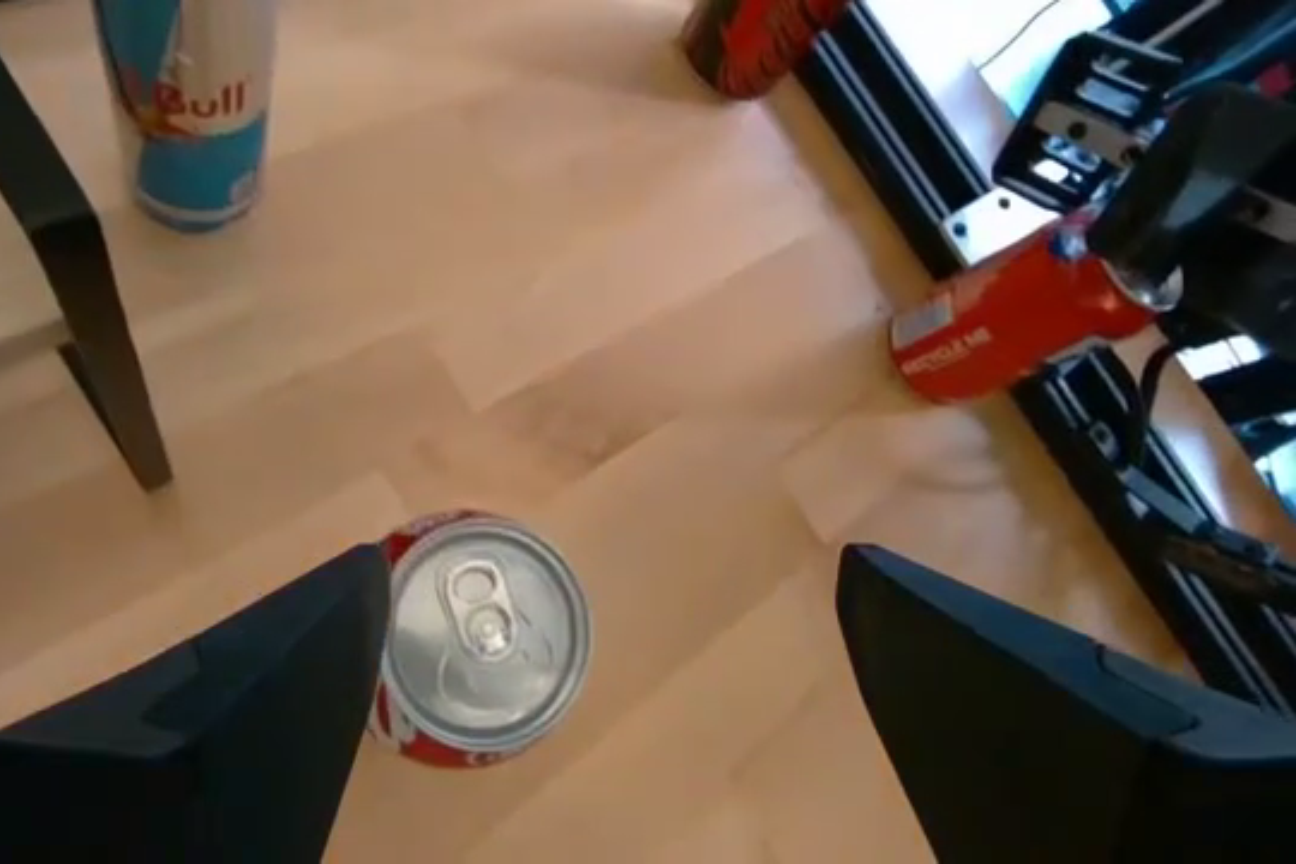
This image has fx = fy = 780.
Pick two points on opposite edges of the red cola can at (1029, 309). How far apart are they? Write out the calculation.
Real span ~ 10.7 cm
Edges: (900, 375), (1113, 268)
Span in the image = sqrt((1113 - 900)**2 + (375 - 268)**2) = 238 px
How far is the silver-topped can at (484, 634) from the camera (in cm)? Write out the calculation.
Real span ~ 5.1 cm
Edges: (474, 766), (494, 518)
Span in the image = sqrt((494 - 474)**2 + (766 - 518)**2) = 249 px
Distance = focal length * real span / span in the image = 780 * 5.1 / 249 = 16.0 cm
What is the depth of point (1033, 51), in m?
0.49
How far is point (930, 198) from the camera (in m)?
0.42
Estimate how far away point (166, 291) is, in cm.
28.4
